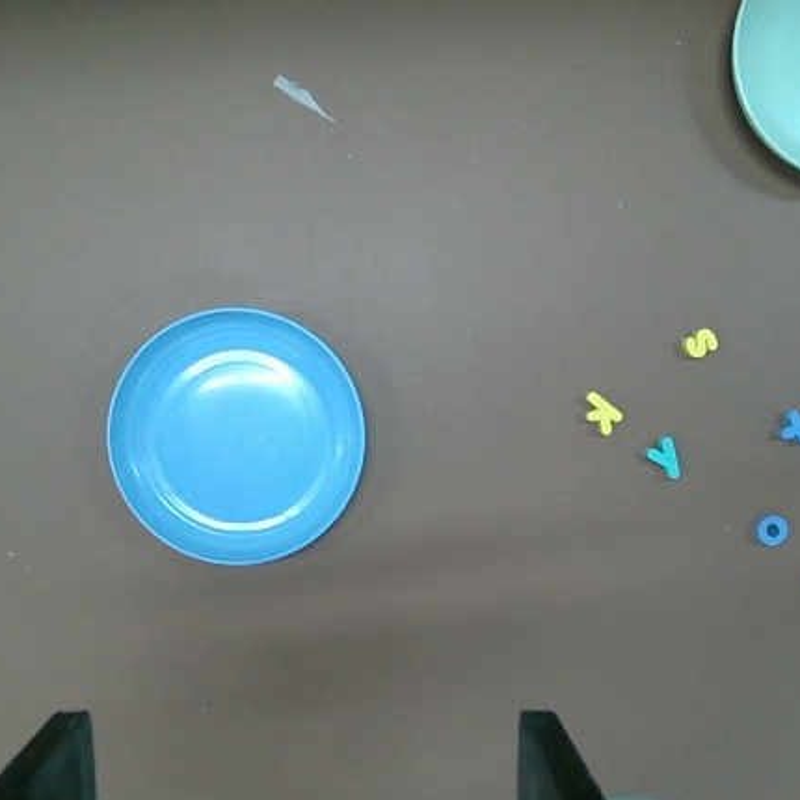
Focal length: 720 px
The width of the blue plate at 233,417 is 20 centimetres.
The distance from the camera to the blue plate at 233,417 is 57 centimetres.
